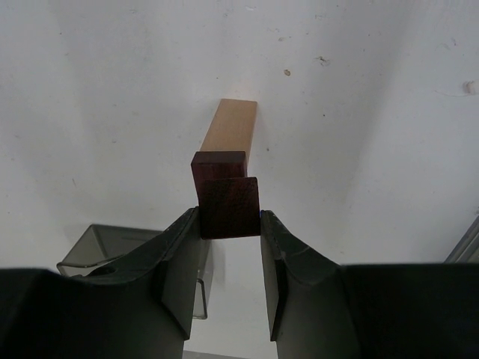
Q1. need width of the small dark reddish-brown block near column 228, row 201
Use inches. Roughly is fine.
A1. 1 in

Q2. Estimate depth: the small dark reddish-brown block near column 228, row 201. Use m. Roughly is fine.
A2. 0.14 m

